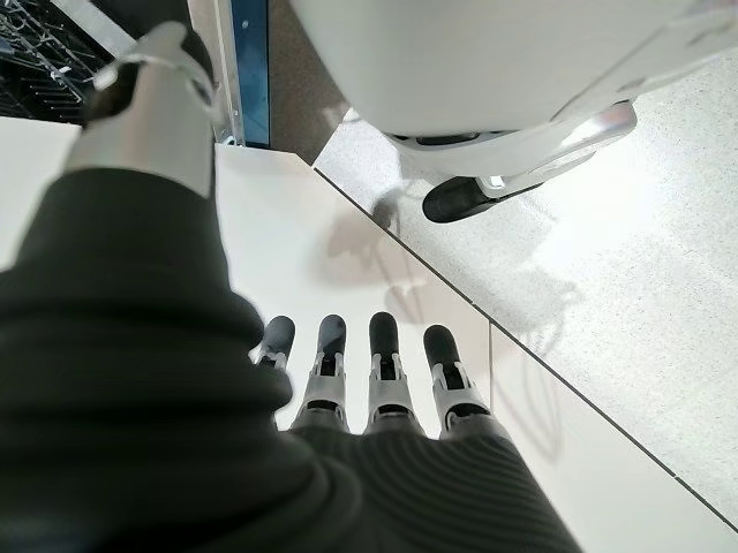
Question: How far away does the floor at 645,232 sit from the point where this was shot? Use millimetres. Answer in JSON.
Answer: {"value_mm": 505}

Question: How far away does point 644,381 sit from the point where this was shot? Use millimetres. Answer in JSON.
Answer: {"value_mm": 541}

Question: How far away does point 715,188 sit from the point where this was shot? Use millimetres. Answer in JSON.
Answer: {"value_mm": 455}

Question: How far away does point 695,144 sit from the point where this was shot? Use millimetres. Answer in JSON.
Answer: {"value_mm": 456}

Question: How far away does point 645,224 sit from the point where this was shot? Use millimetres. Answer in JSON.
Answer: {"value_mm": 503}

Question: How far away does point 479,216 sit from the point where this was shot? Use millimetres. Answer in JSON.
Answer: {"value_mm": 605}

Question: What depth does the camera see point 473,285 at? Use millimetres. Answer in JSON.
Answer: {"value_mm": 630}

